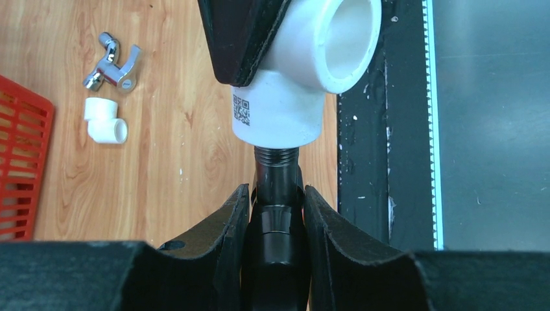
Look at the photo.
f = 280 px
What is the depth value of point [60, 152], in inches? 15.5 in or so.
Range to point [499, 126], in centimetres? It's about 36.1 cm away.
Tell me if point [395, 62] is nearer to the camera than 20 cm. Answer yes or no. no
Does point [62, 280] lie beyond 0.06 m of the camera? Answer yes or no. no
